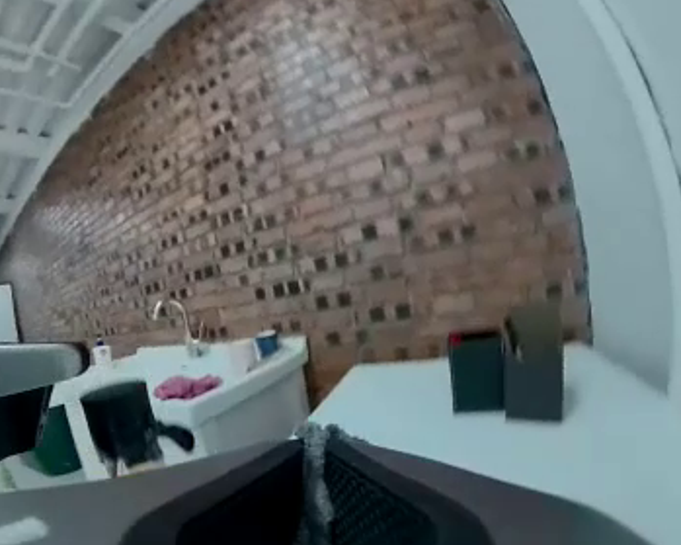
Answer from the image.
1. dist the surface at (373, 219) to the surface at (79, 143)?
It's about 2154 millimeters.
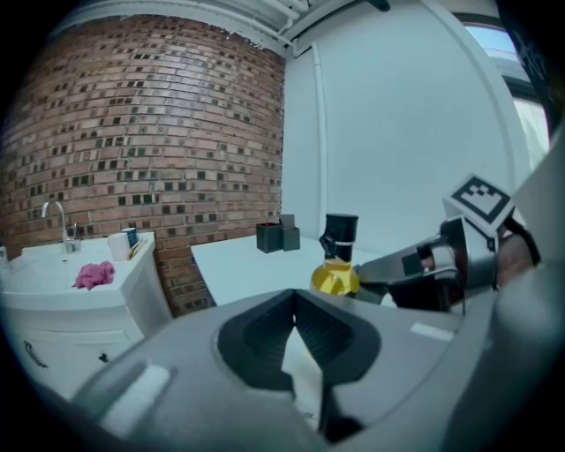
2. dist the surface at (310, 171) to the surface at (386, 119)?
It's about 499 millimeters.
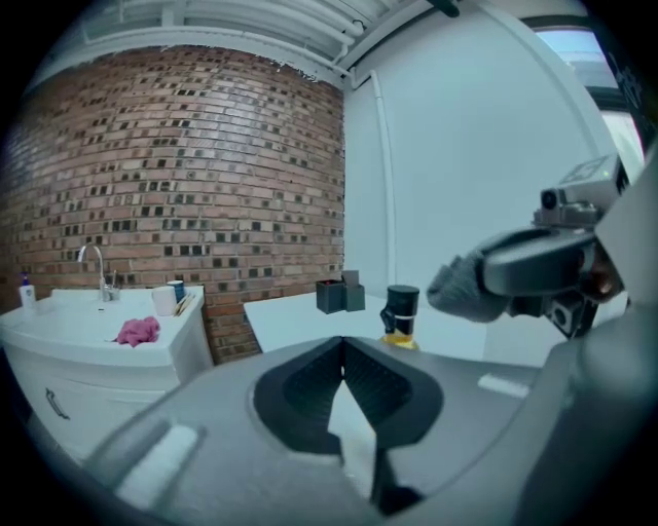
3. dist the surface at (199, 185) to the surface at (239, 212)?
It's about 232 millimeters.
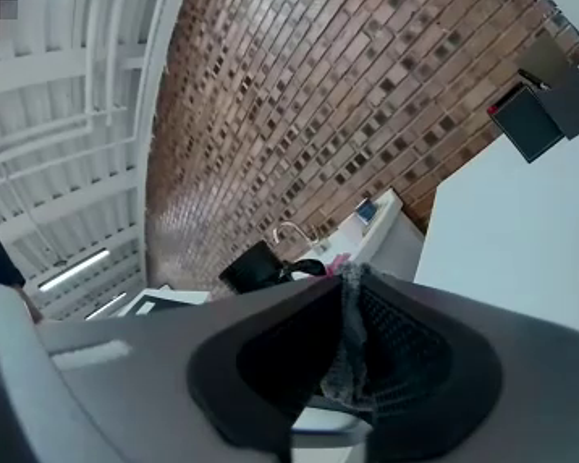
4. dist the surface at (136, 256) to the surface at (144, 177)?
It's about 2495 millimeters.
